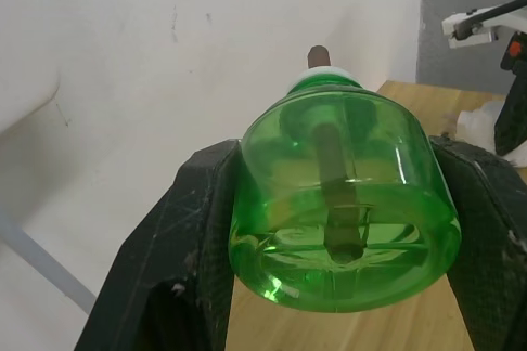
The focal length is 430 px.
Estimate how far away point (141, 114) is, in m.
0.215
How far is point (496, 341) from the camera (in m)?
0.066
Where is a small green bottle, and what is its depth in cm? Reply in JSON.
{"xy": [346, 222], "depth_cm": 7.3}
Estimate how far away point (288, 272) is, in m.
0.081
